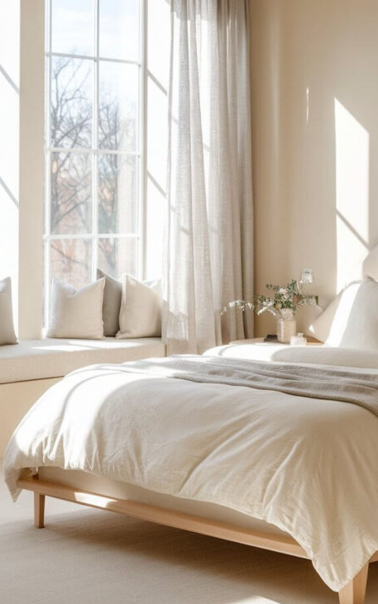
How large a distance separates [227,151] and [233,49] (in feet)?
2.23

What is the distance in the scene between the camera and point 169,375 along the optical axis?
454 centimetres

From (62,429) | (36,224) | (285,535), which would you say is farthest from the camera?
(36,224)

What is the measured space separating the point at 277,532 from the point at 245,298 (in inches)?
142

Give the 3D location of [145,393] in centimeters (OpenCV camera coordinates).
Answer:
(-17, 36, 424)

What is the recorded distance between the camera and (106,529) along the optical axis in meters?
4.57

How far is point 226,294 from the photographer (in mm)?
7136

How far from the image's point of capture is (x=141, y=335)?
6880mm

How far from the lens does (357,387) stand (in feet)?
13.5

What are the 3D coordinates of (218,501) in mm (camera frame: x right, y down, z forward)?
(104, 696, 3761)

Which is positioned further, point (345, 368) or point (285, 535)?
point (345, 368)

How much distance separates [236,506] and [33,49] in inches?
145

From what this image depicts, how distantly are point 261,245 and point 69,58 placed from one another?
178 cm

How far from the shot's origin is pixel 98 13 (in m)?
7.04

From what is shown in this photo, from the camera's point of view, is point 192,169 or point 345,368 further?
point 192,169

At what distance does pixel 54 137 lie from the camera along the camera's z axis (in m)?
6.89

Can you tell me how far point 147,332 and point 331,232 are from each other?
1339 mm

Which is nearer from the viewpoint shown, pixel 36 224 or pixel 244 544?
pixel 244 544

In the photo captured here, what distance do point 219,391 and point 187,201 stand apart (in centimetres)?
294

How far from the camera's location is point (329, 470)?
3.55 meters

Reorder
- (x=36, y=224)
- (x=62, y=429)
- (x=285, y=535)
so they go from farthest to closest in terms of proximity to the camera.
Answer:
(x=36, y=224) > (x=62, y=429) > (x=285, y=535)

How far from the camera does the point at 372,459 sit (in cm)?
364

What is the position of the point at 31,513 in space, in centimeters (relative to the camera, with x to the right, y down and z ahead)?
(-70, 94, 480)
